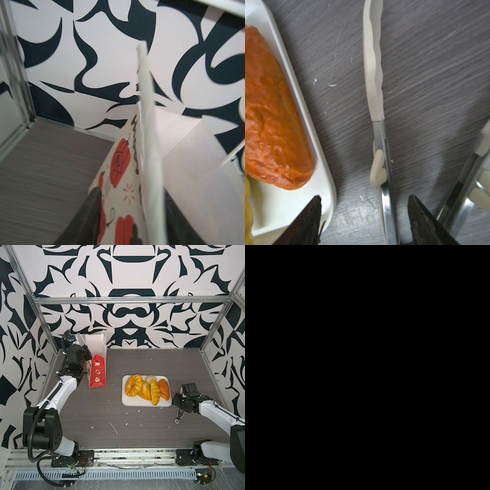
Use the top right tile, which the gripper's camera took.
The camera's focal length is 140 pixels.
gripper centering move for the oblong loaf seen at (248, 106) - left: 7.8 centimetres, up: 5.6 centimetres
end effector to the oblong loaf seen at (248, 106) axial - 2.7 centimetres
